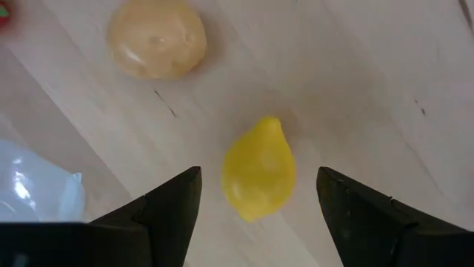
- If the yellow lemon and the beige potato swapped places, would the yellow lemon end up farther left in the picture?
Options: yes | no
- yes
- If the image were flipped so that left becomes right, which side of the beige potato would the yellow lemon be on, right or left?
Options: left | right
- left
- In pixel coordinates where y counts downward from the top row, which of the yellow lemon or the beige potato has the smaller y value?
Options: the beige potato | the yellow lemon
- the beige potato
